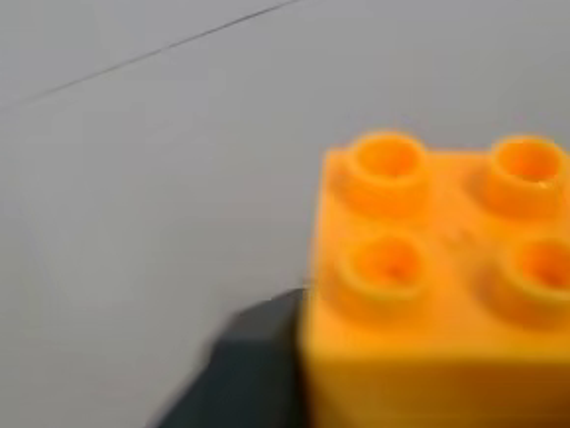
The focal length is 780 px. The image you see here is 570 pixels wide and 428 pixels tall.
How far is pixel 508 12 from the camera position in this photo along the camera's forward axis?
0.17 metres

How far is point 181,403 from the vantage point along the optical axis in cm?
7.1

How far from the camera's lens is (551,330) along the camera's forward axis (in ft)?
0.24

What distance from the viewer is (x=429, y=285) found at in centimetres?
7.9

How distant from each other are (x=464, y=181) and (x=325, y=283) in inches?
0.87

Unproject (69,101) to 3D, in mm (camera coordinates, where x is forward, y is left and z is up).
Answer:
(166, 43, 22)

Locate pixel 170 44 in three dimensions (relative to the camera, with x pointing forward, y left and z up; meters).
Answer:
(0.175, 0.024, 0.036)

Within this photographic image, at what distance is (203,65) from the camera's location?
0.548ft

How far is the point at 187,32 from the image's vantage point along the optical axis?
6.96 inches

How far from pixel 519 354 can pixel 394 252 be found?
0.02 metres

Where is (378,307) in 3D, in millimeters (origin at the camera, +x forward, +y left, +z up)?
(76, -9, -9)

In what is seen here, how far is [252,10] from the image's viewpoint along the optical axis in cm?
17.9

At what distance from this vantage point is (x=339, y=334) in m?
0.08

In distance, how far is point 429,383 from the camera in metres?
0.08

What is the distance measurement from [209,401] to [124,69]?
0.11m

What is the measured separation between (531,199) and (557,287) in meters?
0.01
